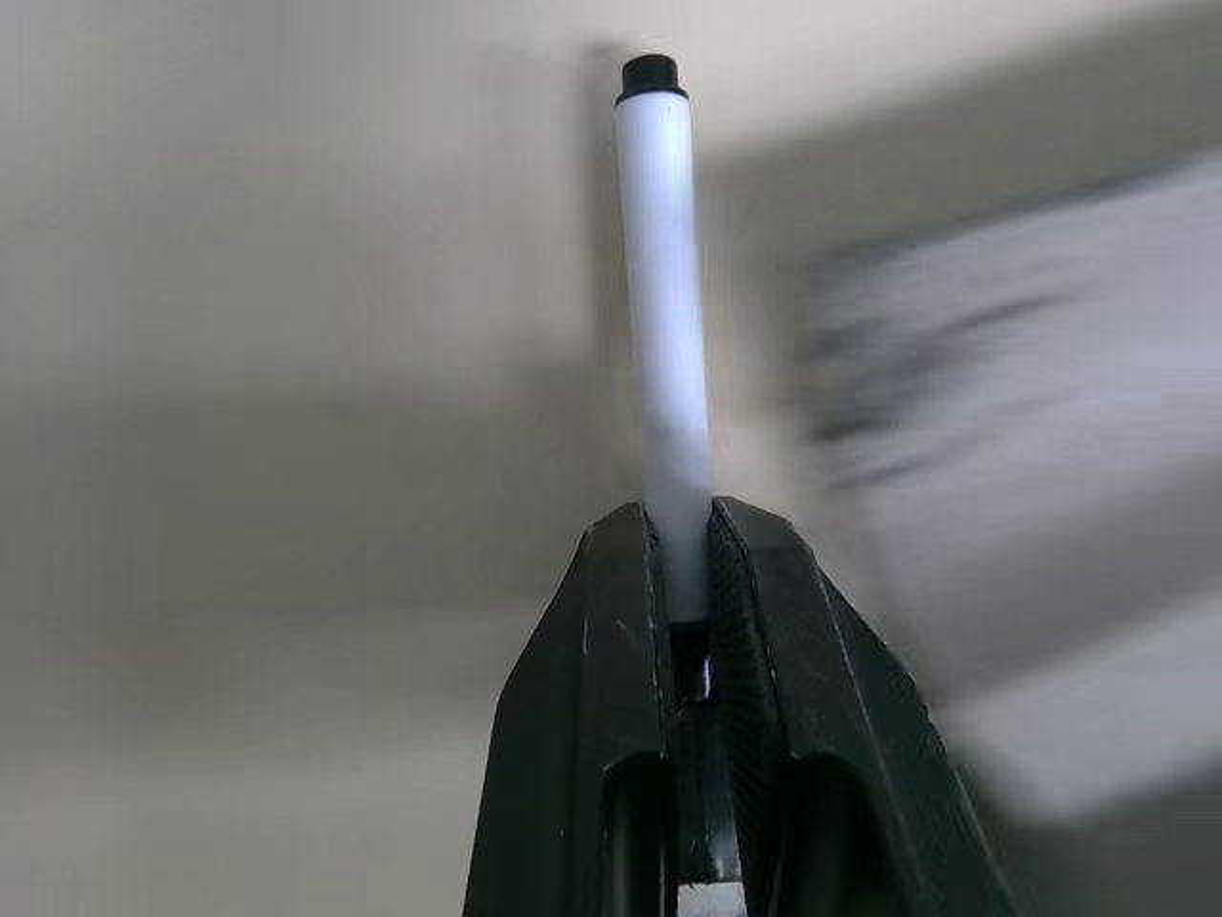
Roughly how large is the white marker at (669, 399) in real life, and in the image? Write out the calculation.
True size ≈ 6.7 cm
Edges: (649, 56), (682, 622)
Size in the image = √((682 − 649)² + (622 − 56)²) = 567 px
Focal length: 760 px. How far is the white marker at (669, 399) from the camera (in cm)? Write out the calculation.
Depth = focal length × true size / size in the image = 760 × 6.7 / 567 = 9.0 cm
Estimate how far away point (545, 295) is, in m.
0.103
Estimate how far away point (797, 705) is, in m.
0.062
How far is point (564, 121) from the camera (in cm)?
10.1
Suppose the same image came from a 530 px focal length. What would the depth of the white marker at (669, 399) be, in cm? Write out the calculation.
Depth = focal length × true size / size in the image = 530 × 6.7 / 567 = 6.3 cm
